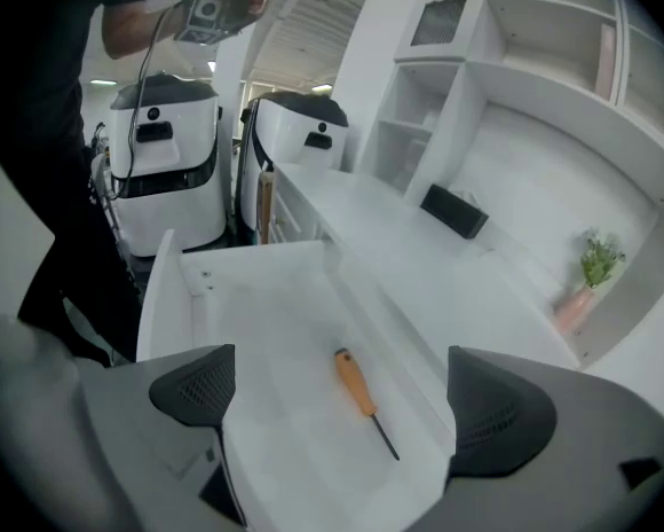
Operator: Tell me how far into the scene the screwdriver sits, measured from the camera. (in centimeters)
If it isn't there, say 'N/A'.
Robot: 20.5 cm
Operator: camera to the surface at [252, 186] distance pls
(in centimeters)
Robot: 93.1 cm
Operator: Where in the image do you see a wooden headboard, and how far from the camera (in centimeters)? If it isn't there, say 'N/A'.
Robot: N/A
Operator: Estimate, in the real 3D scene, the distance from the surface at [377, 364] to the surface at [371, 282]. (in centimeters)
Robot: 14.6 cm
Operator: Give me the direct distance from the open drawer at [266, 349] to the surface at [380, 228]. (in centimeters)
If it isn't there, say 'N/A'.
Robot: 28.9 cm
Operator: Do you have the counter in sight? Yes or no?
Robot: yes
